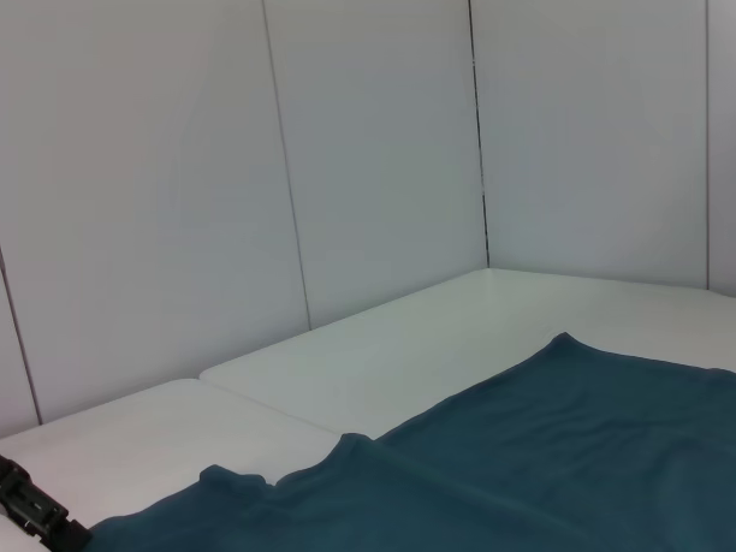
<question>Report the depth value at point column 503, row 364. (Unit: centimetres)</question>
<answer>83.6 cm.</answer>
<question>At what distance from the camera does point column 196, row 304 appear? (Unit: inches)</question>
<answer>38.0 in.</answer>
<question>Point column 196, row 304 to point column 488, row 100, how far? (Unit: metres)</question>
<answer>0.609 m.</answer>
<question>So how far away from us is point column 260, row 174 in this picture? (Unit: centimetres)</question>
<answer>100.7 cm.</answer>
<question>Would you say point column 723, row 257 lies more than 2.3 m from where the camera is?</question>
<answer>No.</answer>
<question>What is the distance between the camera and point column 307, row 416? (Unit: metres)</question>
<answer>0.763 m.</answer>
